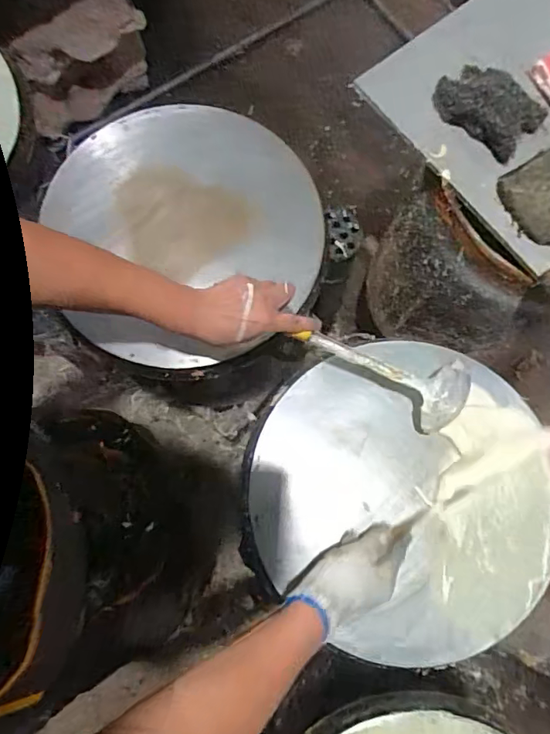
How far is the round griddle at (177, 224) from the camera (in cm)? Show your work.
Edges: (39, 222), (324, 222)
Actual span ≈ 40.4 cm
Span in the image = 324 - 39 = 285 px
Focal length ≈ 520 px
Distance from the camera = focal length × actual span / span in the image = 520 × 40.4 / 285 = 73.7 cm
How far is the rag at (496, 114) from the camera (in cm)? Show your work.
Edges: (438, 79), (515, 150)
Actual span ≈ 13.1 cm
Span in the image = √((515 - 438)² + (150 - 79)²) = 105 px
Distance from the camera = focal length × actual span / span in the image = 520 × 13.1 / 105 = 64.9 cm
